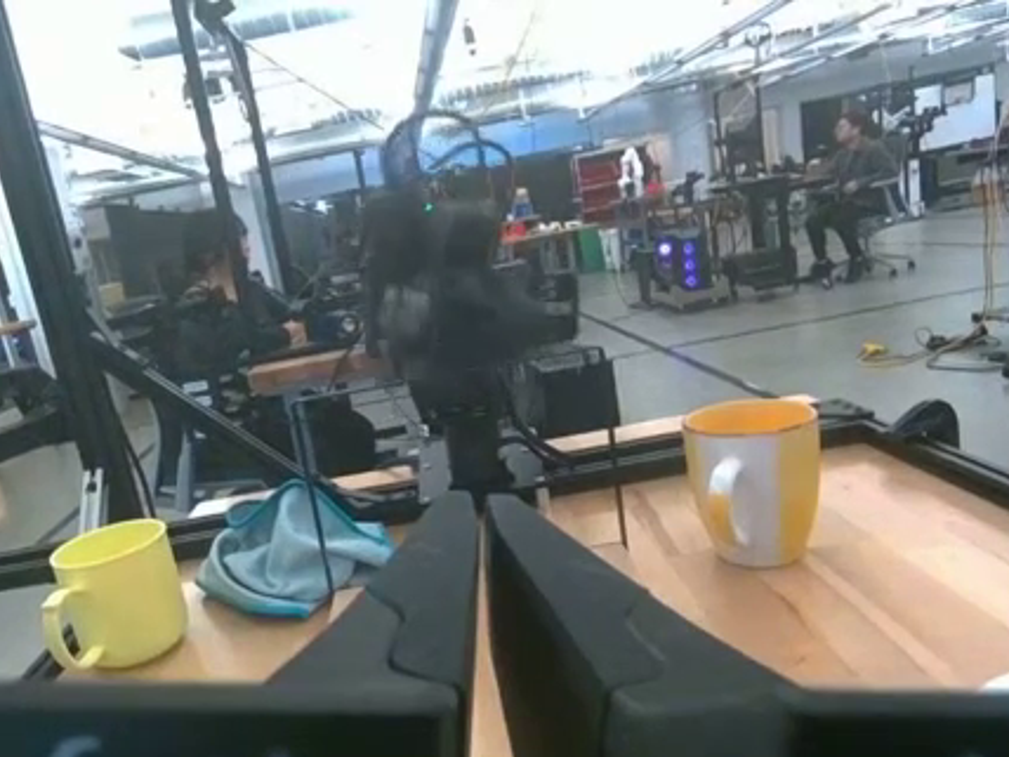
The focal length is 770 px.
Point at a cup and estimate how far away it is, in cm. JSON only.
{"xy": [750, 437], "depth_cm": 51.0}
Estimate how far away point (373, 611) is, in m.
0.073
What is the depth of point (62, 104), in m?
4.118
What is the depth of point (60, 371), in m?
0.711
